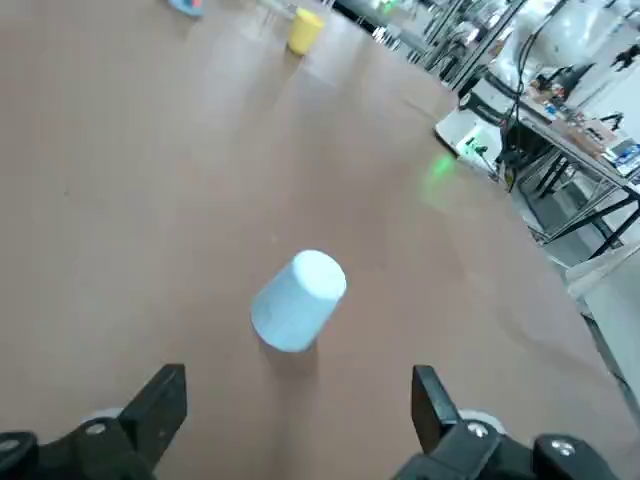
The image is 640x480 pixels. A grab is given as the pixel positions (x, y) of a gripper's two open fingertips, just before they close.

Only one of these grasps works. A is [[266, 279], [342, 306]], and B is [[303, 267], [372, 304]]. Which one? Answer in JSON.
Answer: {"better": "A", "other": "finger_hits_object"}

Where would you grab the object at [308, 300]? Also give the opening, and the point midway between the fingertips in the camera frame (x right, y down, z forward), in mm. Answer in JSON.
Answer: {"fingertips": [[270, 266], [337, 322]], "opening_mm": 84, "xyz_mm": [-17, 47, 378]}

